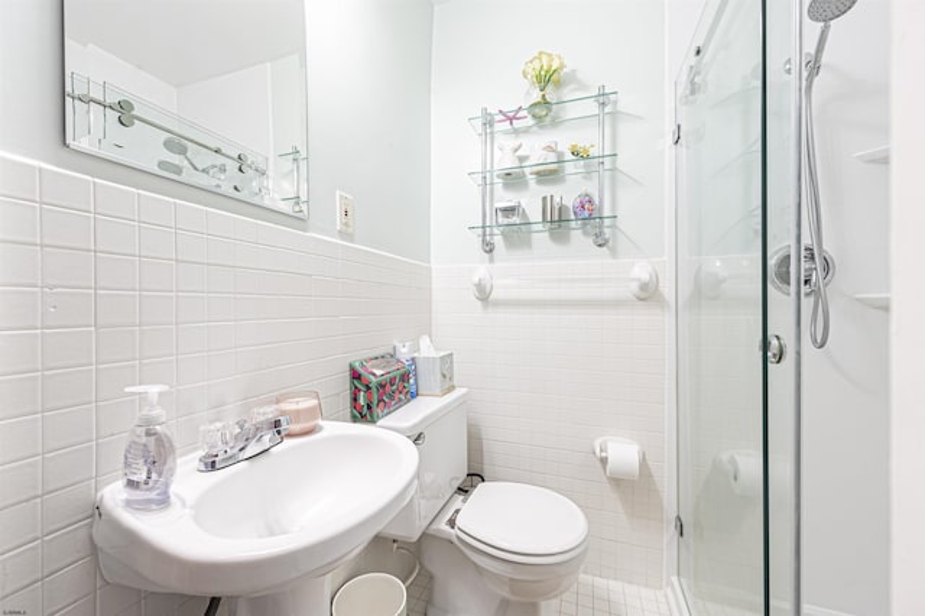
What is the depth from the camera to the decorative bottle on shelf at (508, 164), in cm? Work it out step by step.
Edges: (509, 144), (509, 181)
Real size across the line of sight ~ 15.4 cm
Apparent size = 181 - 144 = 37 px
Focal length ~ 370 px
Distance from the camera = focal length * real size / apparent size = 370 * 15.4 / 37 = 154.0 cm
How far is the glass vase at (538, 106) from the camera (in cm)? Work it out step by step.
Edges: (540, 90), (540, 122)
Real size across the line of sight ~ 13.3 cm
Apparent size = 122 - 90 = 32 px
Distance from the camera = focal length * real size / apparent size = 370 * 13.3 / 32 = 153.8 cm
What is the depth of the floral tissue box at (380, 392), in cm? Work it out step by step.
Edges: (376, 355), (376, 422)
Real size across the line of sight ~ 20.0 cm
Apparent size = 422 - 355 = 67 px
Distance from the camera = focal length * real size / apparent size = 370 * 20.0 / 67 = 110.4 cm
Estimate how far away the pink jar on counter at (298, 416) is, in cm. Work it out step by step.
Edges: (298, 392), (298, 436)
Real size across the line of sight ~ 9.9 cm
Apparent size = 436 - 392 = 44 px
Distance from the camera = focal length * real size / apparent size = 370 * 9.9 / 44 = 83.2 cm
